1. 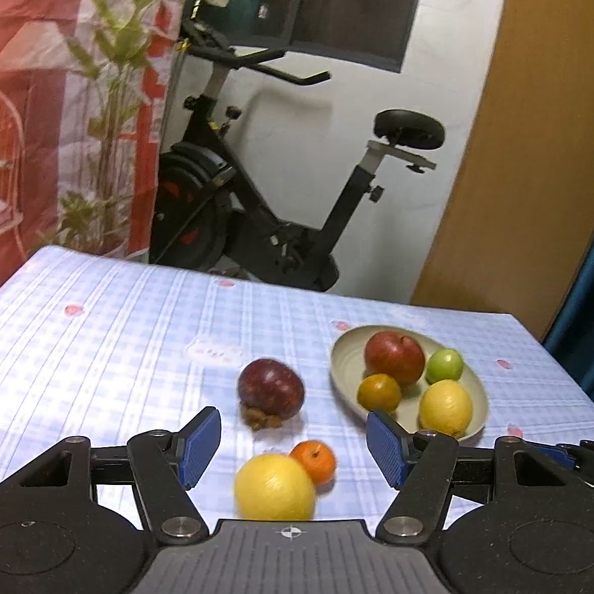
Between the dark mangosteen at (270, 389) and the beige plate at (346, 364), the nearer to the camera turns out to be the dark mangosteen.
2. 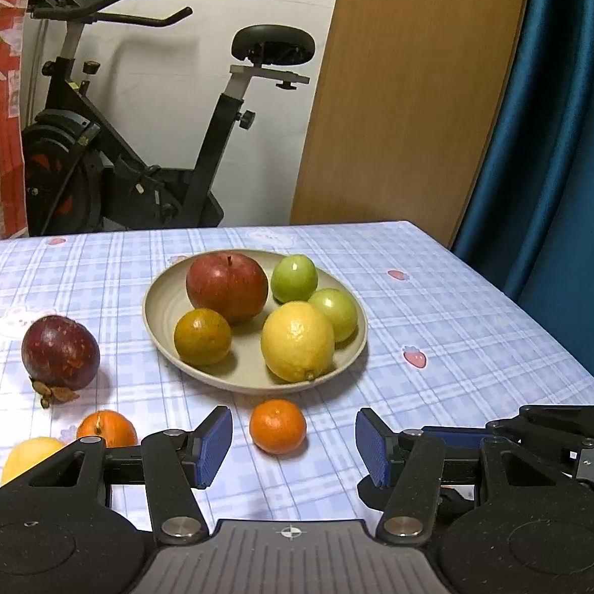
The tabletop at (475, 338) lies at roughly thirty-nine centimetres from the camera.
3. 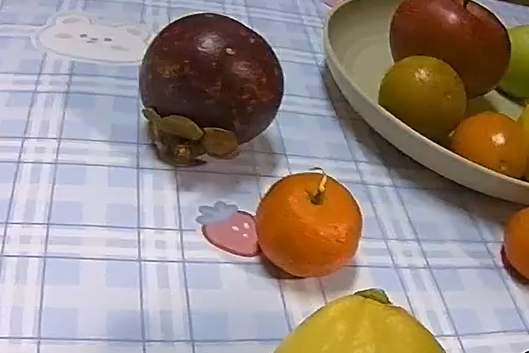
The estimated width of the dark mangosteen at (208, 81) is six centimetres.
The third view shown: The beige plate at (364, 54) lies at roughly thirty-six centimetres from the camera.
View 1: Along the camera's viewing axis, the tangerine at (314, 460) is twenty-eight centimetres out.
